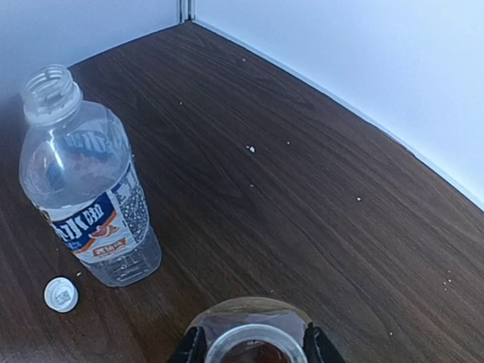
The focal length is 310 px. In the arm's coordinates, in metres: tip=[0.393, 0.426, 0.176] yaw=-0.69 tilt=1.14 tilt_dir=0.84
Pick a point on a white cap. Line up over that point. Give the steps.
White cap: pixel (61, 297)
Where the gripper would land: (254, 343)
Gap right in the image ≈ -0.160 m
Gap up in the image ≈ 0.051 m
Image right, in the arm's axes = (cos(yaw), sin(yaw)) = (cos(-0.69), sin(-0.69)) = (0.771, -0.637)
Image up, in the arm's axes = (-sin(yaw), cos(yaw)) = (0.637, 0.771)
Move = gap right * image right + gap up * image up = -0.160 * (0.771, -0.637) + 0.051 * (0.637, 0.771) = (-0.091, 0.141) m
Goal = tip + move = (0.393, 0.426) + (-0.091, 0.141) = (0.302, 0.567) m
Distance to move = sqrt((-0.091)^2 + 0.141^2) = 0.168 m
Lined up before the move (within 0.02 m)? 0.168 >= 0.02, so no
